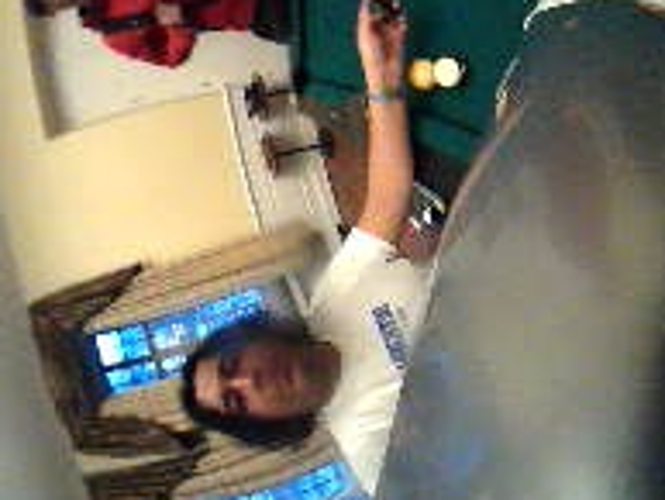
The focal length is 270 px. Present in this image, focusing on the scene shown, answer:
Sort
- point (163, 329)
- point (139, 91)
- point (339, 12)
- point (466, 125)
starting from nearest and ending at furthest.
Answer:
point (466, 125) < point (339, 12) < point (139, 91) < point (163, 329)

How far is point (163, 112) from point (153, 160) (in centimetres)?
47.8

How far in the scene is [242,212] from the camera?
2557 mm

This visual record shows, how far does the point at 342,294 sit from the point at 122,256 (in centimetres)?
249.9

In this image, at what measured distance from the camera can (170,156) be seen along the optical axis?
86.08 inches

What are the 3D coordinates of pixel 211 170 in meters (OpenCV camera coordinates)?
(-1.172, -0.724, 2.367)

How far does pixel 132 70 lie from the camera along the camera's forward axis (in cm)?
174.9

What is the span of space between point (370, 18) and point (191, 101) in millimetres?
2550

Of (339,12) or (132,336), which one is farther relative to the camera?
(132,336)

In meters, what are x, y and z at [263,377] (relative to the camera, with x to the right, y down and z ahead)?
(-0.115, 0.216, 0.429)

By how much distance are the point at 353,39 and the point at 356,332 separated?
0.712m

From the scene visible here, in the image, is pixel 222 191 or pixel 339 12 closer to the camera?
pixel 339 12

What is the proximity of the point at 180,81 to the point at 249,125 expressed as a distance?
830 millimetres

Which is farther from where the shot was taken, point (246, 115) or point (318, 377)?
point (246, 115)

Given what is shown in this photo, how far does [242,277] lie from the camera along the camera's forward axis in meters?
2.370

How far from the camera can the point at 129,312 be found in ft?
6.524

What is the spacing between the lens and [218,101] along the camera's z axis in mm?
2261

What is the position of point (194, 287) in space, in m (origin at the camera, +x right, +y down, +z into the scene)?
(-1.199, 0.366, 2.225)

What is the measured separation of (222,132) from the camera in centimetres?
233.7

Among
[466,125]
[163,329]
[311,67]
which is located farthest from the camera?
[163,329]

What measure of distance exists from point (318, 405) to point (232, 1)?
121.9cm

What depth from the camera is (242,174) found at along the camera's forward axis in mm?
2463

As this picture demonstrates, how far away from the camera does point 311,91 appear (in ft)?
2.633
